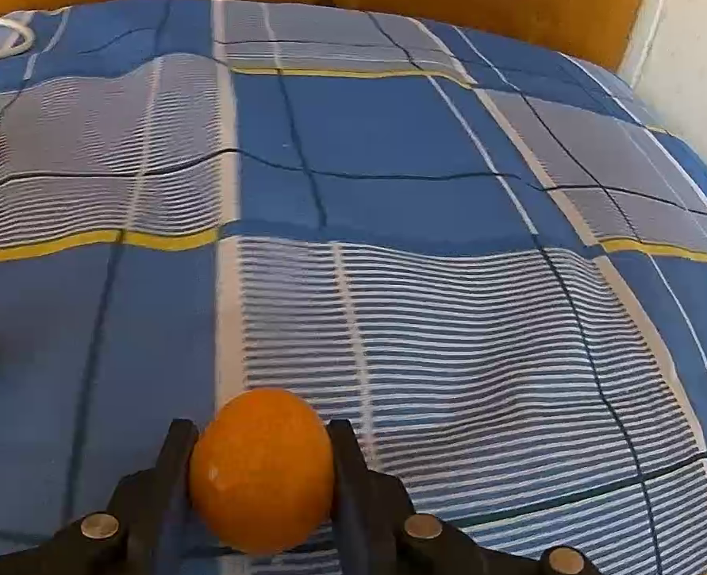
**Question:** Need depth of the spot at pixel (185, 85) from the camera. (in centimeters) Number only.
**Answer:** 23.1

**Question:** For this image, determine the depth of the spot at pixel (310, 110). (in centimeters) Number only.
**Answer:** 24.5

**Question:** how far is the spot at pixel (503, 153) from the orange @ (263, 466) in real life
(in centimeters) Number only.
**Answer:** 21.7

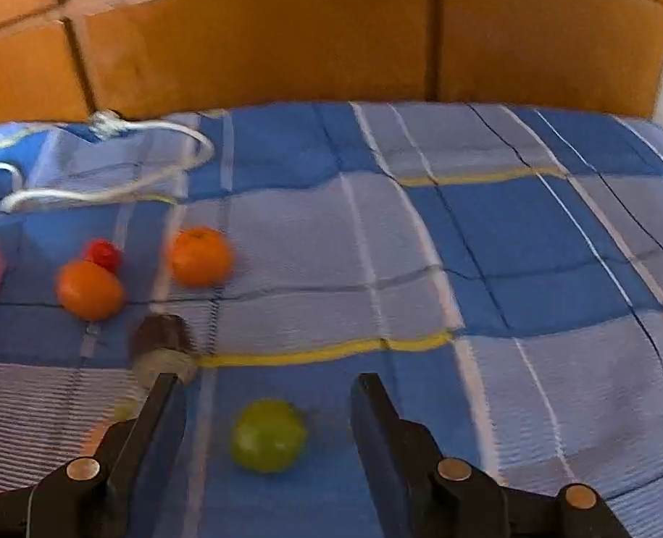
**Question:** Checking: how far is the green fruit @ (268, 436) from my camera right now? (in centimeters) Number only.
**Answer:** 16.6

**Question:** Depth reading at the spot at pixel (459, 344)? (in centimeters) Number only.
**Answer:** 22.5

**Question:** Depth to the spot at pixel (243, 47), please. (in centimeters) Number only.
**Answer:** 40.9

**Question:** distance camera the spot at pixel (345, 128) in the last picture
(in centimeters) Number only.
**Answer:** 39.4

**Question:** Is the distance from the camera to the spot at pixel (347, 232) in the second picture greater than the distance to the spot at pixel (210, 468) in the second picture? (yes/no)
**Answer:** Yes.

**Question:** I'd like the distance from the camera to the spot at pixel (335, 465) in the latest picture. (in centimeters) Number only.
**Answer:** 18.0

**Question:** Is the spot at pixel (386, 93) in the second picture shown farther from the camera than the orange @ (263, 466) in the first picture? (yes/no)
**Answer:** Yes.

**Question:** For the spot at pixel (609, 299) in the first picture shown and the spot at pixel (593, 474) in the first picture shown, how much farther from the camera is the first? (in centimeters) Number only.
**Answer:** 5.9

